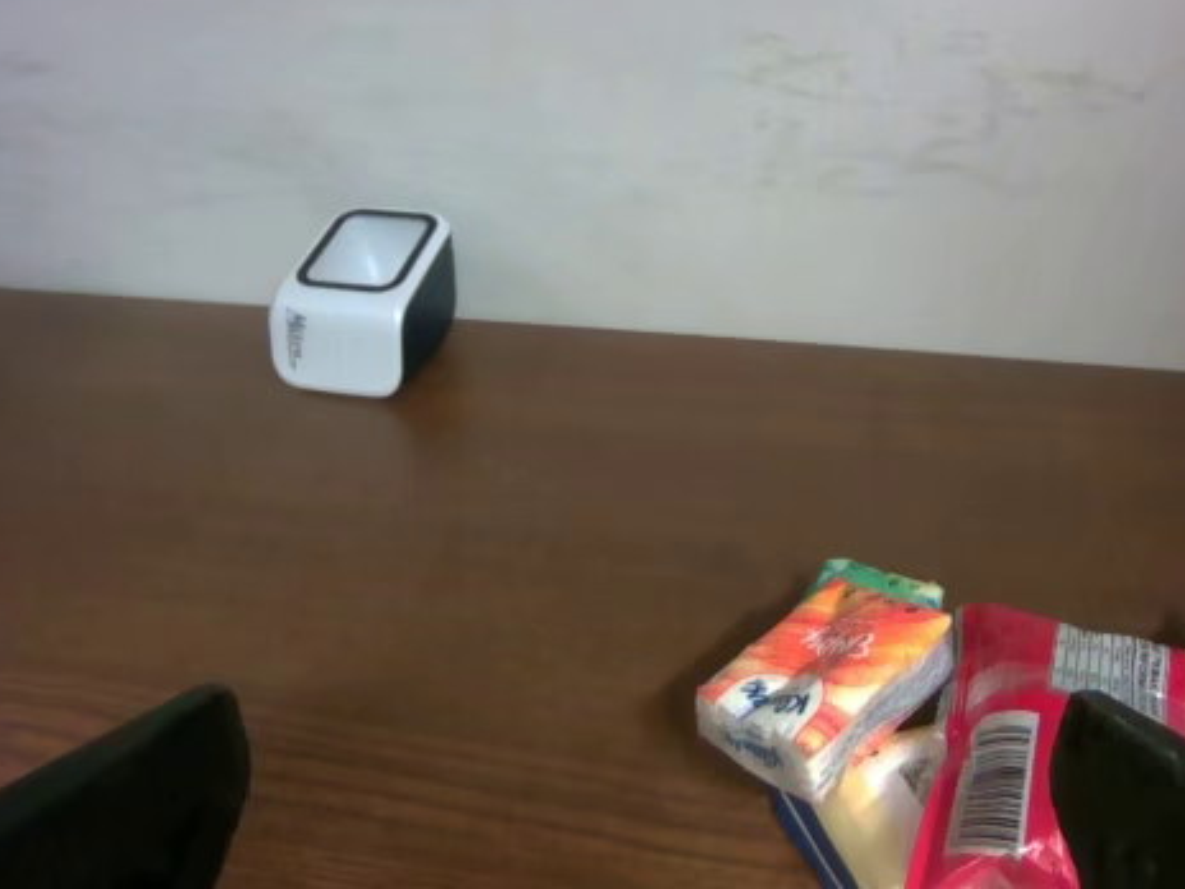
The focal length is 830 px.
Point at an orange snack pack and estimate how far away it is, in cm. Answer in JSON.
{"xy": [826, 683], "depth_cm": 25.7}
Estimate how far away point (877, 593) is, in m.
0.288
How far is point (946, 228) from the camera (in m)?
0.572
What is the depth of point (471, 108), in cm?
57.6
